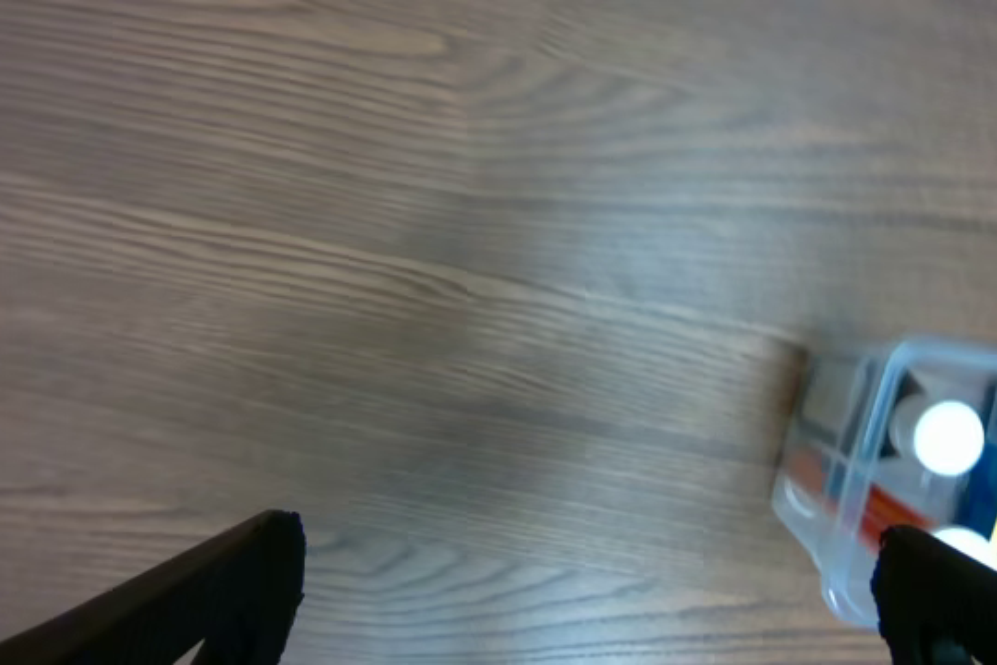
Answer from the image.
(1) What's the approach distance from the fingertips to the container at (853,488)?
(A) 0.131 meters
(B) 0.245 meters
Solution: (A)
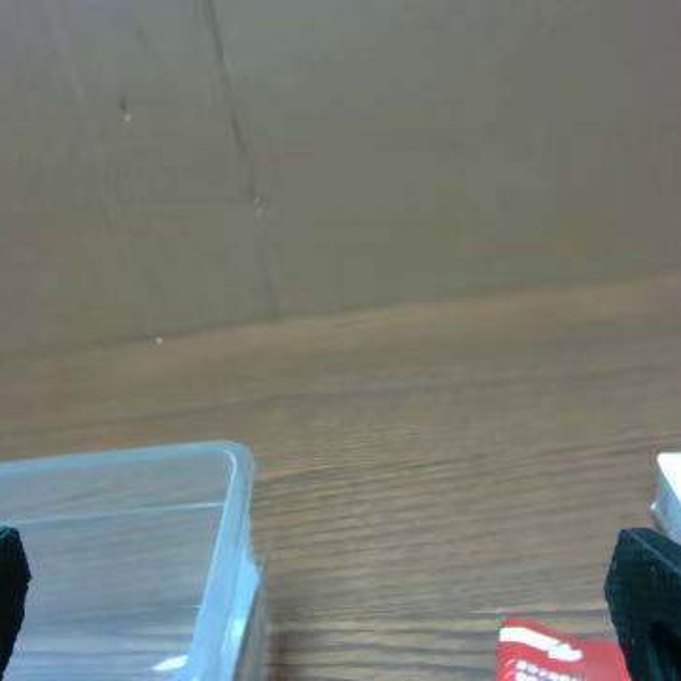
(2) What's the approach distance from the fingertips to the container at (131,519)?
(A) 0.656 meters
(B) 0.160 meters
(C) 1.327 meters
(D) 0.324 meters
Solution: (B)
